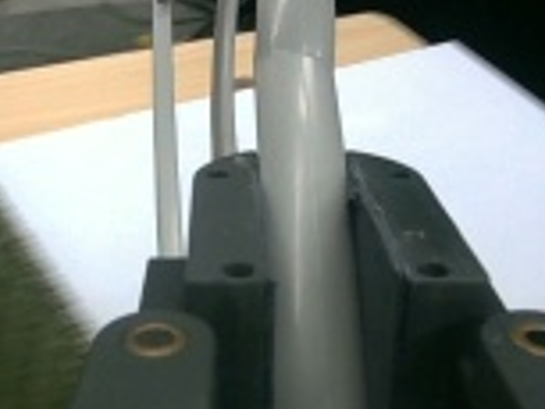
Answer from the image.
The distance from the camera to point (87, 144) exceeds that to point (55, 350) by 23.6 cm.
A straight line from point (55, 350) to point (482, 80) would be 56.6 cm long.
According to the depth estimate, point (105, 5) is 192.3 cm from the camera.
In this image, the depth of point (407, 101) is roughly 67.0 cm.
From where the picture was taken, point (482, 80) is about 73.7 cm away.
